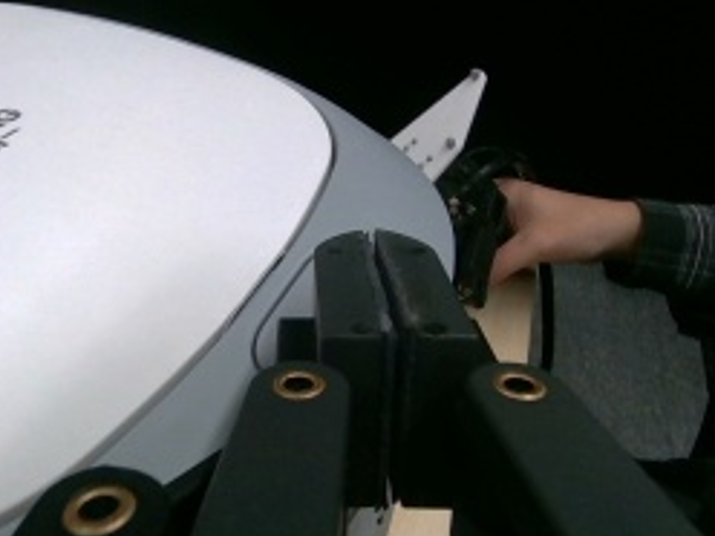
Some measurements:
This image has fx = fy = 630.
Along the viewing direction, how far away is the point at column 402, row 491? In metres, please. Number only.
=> 0.087
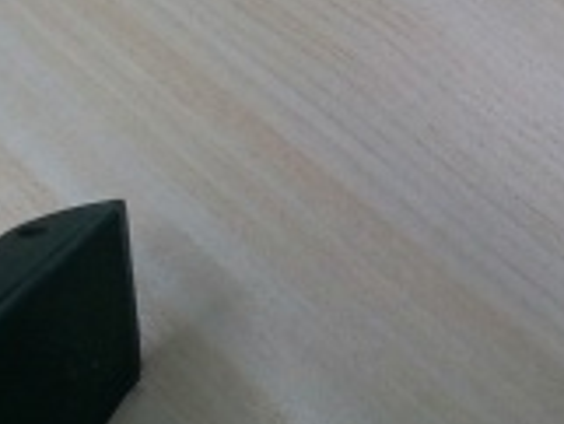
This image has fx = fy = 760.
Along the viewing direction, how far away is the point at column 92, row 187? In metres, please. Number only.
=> 0.116
